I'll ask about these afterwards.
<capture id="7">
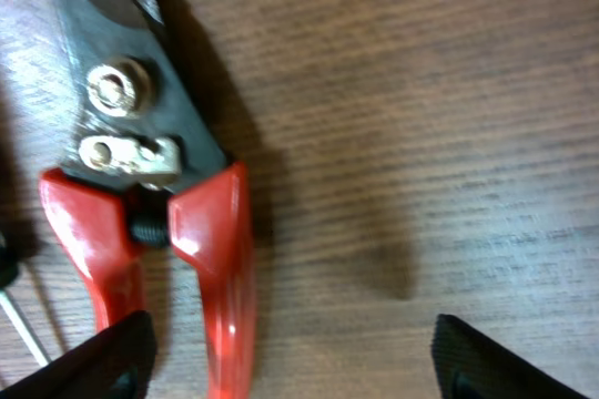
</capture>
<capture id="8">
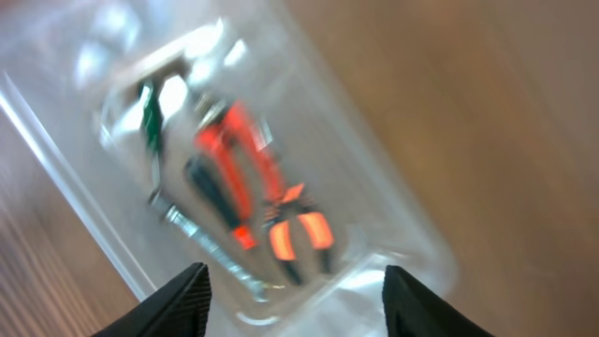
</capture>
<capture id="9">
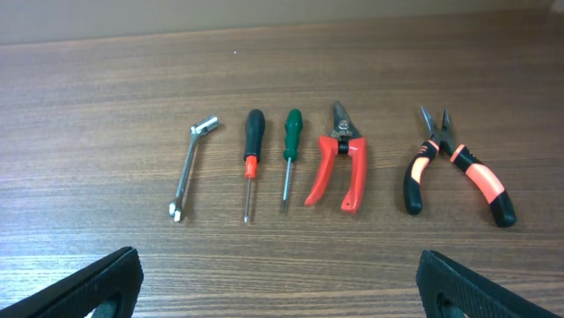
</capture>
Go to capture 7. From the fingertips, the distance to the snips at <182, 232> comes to 4 cm.
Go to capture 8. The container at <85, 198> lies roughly 28 cm from the fingertips.
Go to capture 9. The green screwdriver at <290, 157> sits 21 cm from the gripper's fingertips.
